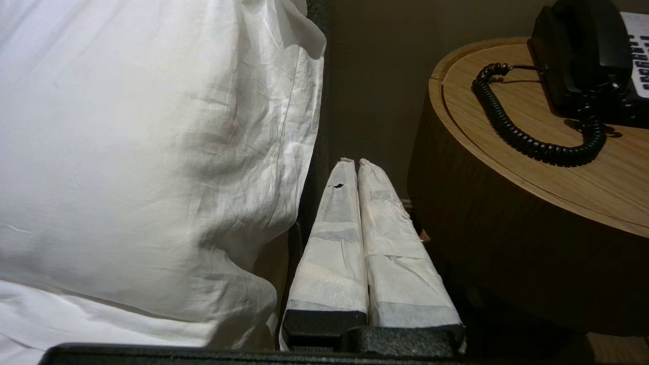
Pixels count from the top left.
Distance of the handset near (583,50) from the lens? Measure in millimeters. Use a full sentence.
The camera is separated from the handset near (583,50) by 364 mm.
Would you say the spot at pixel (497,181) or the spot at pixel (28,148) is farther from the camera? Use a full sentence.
Out of the spot at pixel (497,181) and the spot at pixel (28,148), the one further from the camera is the spot at pixel (497,181).
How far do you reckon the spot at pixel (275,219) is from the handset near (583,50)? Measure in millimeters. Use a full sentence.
In the real scene, the spot at pixel (275,219) and the handset near (583,50) are separated by 382 mm, point to point.
